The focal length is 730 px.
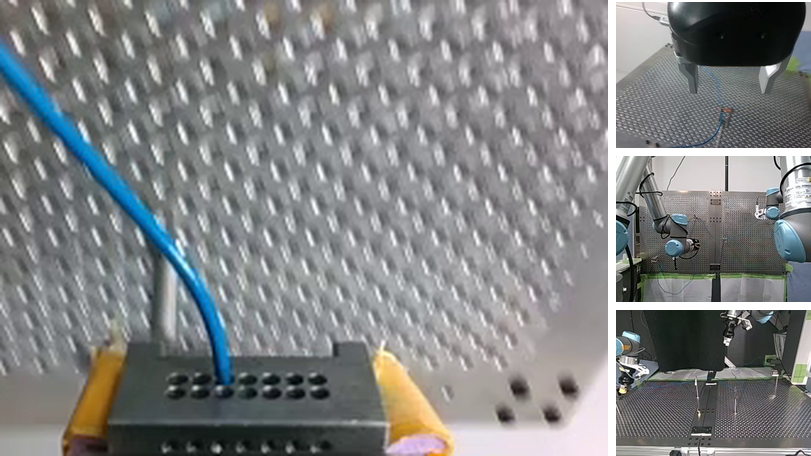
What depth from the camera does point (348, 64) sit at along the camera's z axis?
290 mm

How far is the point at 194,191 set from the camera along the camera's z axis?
32.1cm

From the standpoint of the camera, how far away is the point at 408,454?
114 mm

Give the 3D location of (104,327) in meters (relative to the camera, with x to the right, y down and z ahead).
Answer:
(-0.105, 0.052, 0.375)

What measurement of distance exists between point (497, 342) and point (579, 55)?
17.6 centimetres

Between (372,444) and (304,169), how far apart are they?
0.222 m

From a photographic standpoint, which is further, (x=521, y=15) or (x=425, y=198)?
(x=425, y=198)

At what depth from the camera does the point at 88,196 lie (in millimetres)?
317

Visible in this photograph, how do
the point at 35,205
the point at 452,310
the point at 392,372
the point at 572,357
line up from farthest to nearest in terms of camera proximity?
1. the point at 572,357
2. the point at 452,310
3. the point at 35,205
4. the point at 392,372

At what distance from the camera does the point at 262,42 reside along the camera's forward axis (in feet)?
0.916

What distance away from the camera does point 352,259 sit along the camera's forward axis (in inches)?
14.23

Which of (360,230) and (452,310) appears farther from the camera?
(452,310)

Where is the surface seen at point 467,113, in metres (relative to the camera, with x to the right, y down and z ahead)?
(0.066, -0.047, 0.311)

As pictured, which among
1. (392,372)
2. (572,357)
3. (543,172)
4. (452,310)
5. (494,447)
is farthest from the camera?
(494,447)

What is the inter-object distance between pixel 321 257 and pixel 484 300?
0.314ft

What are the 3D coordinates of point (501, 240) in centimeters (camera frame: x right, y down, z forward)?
(9.4, 0.6, 36.4)

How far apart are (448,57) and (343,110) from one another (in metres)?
0.044

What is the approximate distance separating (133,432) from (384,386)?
1.70 inches

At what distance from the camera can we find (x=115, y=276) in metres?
0.352

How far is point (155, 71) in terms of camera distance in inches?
11.11

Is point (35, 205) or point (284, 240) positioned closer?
point (35, 205)

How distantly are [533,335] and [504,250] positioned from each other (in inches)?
2.91

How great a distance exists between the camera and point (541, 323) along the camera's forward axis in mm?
410
